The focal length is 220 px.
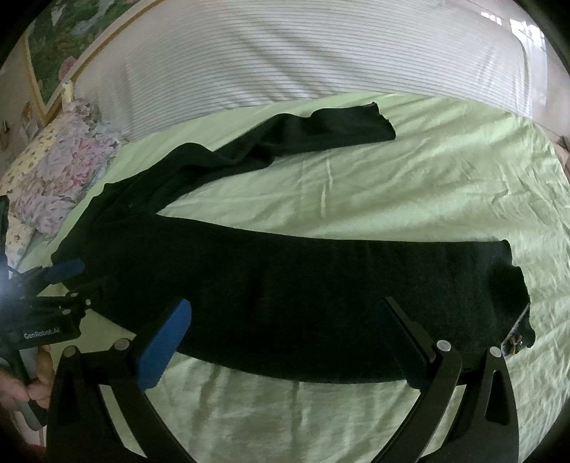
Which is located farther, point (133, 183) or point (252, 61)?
point (252, 61)

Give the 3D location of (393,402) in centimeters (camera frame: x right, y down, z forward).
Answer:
(9.8, 14.7, 13.3)

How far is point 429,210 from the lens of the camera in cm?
25.2

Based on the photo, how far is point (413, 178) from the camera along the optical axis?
0.295 metres

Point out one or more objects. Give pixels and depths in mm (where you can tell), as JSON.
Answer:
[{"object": "green sheet", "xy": [392, 185], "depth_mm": 295}, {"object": "white striped cover", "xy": [302, 53], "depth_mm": 355}, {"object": "small tag", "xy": [514, 344]}]

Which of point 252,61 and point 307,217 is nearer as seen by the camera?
point 307,217

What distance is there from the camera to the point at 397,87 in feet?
1.266

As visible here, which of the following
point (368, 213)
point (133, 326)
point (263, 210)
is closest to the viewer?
point (133, 326)

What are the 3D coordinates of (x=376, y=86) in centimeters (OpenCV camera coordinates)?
(22.4, -35.7, 39.6)

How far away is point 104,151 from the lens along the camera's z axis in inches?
18.94

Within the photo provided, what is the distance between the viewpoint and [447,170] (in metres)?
0.293

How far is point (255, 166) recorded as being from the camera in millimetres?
366

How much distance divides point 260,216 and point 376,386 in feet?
0.840

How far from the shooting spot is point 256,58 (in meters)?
0.365

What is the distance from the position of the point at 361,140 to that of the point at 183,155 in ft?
1.011

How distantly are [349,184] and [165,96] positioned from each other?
0.509 metres

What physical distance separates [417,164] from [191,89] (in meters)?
0.528

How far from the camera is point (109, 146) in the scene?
49.7 centimetres
